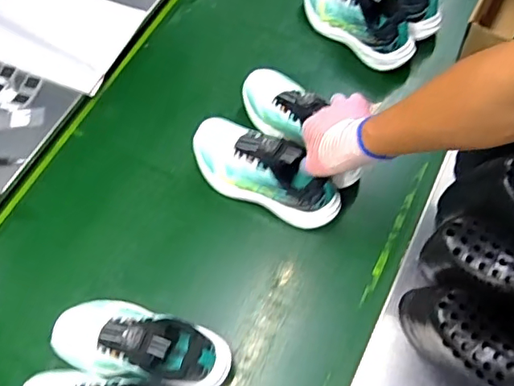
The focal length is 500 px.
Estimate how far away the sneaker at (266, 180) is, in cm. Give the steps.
Edges: (192, 140), (341, 207)
Actual size parallel to the image plane ≈ 23.2 cm
Size in the image = √((341 − 192)² + (207 − 140)²) = 163 px
Distance = focal length × actual size / size in the image = 500 × 23.2 / 163 = 71.2 cm
